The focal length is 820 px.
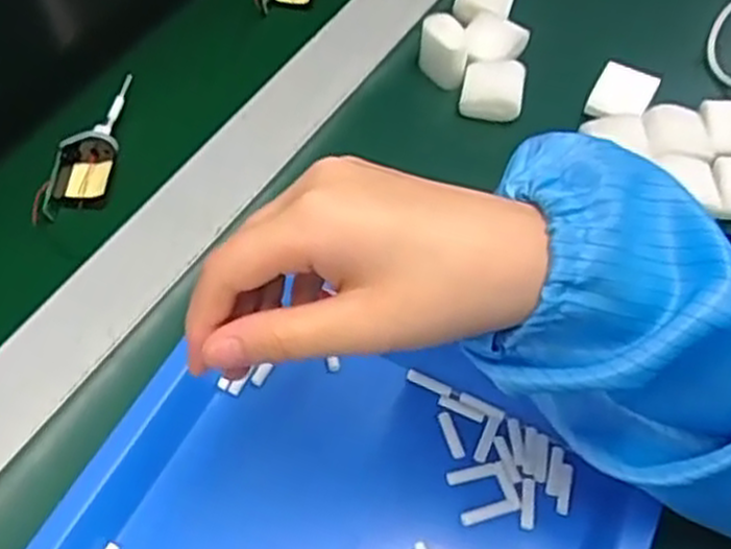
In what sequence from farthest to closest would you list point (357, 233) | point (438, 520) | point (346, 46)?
point (346, 46) > point (438, 520) > point (357, 233)

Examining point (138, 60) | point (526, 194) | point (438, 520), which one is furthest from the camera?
point (138, 60)

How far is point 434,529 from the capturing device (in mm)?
372

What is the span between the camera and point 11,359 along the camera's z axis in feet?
1.338

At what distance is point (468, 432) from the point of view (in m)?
0.396

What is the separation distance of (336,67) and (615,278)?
0.314m

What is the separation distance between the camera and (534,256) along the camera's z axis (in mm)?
270

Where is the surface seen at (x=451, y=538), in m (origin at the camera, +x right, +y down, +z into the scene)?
(0.038, 0.117, 0.370)

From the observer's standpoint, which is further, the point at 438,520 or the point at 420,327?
the point at 438,520

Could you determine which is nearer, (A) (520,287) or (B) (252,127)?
(A) (520,287)

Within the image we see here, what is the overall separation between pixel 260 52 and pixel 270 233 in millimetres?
381

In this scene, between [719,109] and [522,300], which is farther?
[719,109]

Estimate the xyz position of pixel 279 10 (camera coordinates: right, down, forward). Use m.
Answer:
(-0.061, -0.189, 0.589)

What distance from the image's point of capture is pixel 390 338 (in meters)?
0.271

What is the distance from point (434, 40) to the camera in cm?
51.6

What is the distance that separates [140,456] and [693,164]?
0.341 meters

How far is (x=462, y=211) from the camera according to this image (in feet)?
0.913

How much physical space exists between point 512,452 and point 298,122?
243 mm

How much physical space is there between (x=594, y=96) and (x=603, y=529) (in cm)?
26.1

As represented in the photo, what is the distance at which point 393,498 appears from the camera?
377mm

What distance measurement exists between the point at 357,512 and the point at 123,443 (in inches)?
4.35

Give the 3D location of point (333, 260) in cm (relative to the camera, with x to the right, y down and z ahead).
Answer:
(-1.0, -0.5, 26.4)

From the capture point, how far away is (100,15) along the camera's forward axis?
122.5 centimetres
